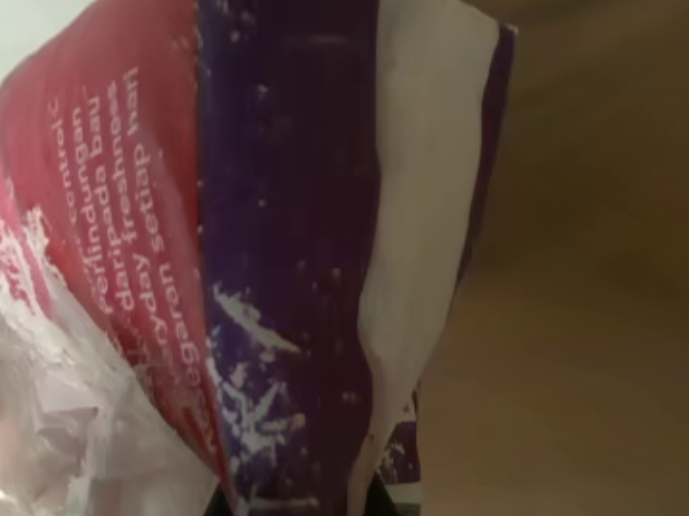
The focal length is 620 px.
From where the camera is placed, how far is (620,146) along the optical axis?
26.7 centimetres

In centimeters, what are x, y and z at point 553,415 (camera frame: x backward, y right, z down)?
(-25.2, 8.2, 6.2)

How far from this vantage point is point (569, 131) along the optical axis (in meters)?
0.275

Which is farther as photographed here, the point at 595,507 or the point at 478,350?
the point at 478,350

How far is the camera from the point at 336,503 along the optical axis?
64 mm

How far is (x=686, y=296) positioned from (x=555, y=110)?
93 millimetres

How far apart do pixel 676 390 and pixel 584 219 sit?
0.073m

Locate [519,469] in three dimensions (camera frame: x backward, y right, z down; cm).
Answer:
(-25.2, 6.9, 8.4)

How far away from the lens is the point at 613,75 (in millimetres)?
274

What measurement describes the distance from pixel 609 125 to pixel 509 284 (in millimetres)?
78

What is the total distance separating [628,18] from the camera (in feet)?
0.910

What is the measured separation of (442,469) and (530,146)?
14.3cm

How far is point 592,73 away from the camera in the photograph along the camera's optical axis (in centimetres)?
27.7

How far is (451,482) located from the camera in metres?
0.259

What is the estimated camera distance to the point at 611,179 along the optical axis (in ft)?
0.870

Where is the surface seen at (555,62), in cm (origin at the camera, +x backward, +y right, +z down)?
(-28.4, 9.1, -8.5)

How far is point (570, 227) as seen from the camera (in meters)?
0.266
